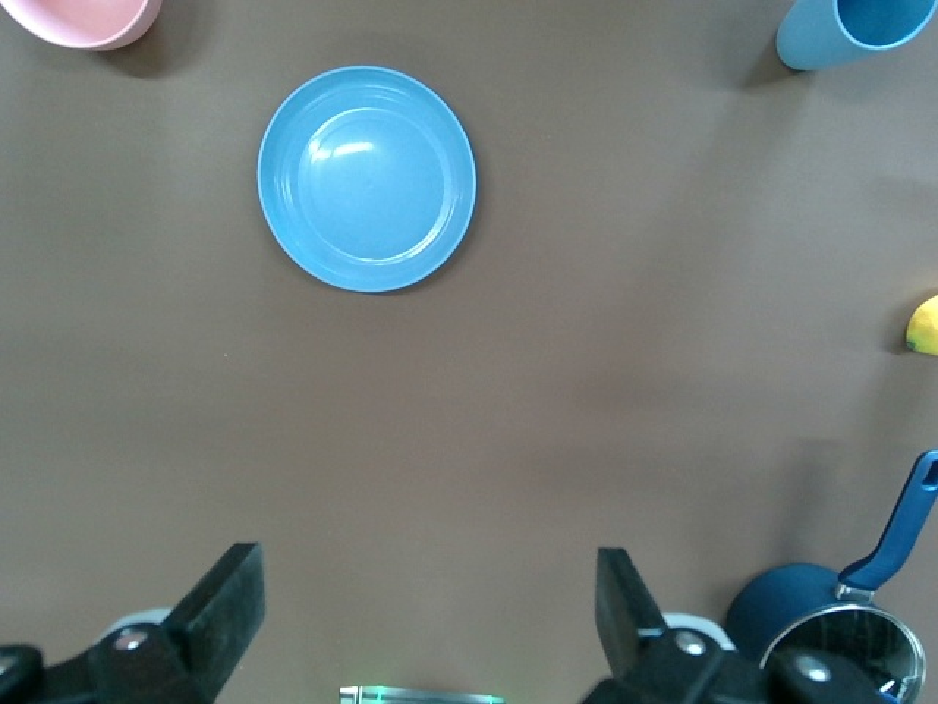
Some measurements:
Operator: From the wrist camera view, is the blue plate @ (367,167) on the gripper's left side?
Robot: yes
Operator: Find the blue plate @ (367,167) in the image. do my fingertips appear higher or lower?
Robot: lower
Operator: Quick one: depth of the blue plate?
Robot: 53.1 cm
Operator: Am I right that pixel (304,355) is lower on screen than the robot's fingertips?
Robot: no
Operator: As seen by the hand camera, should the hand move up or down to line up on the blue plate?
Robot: up
